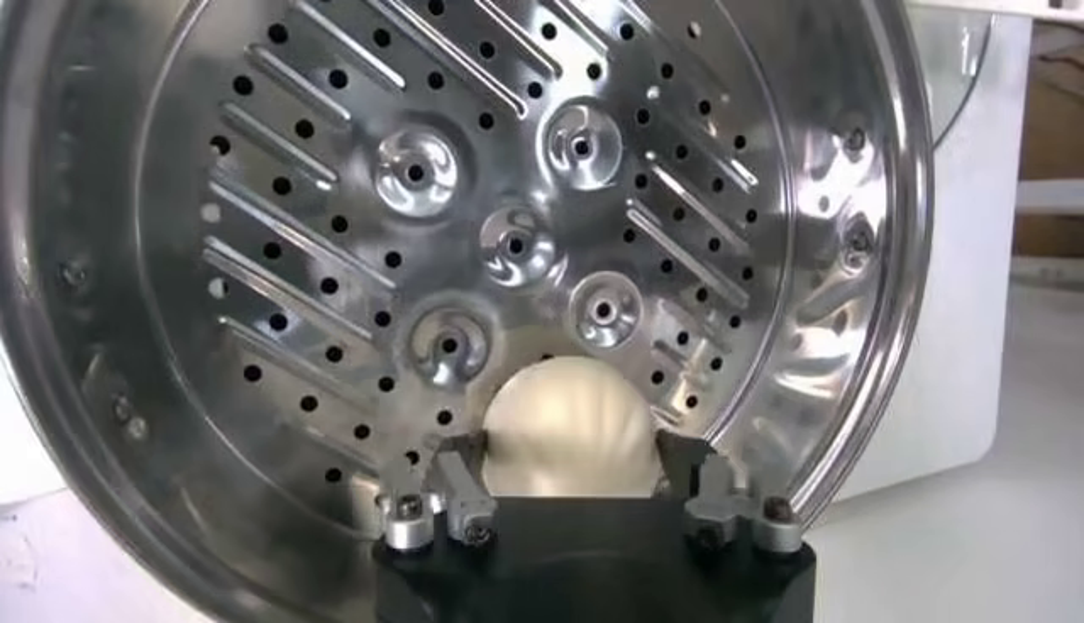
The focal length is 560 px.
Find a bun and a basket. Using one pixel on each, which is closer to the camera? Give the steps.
Bun: pixel (571, 434), depth ≈ 23.2 cm
Basket: pixel (204, 254), depth ≈ 20.5 cm
Comparison: 20.5 < 23.2
Answer: basket
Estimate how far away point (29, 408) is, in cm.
14.3
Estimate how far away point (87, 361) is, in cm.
15.9
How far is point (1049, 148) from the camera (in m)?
1.433
